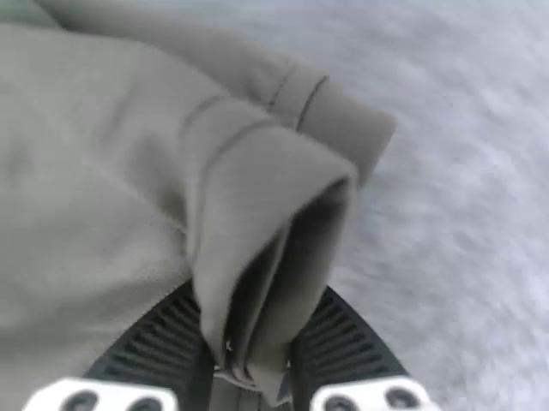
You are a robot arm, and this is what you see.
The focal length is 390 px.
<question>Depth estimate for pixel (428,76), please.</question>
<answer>about 11.8 centimetres</answer>
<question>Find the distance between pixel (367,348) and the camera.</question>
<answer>about 9.0 centimetres</answer>
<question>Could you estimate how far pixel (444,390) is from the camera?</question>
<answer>about 13.4 centimetres</answer>
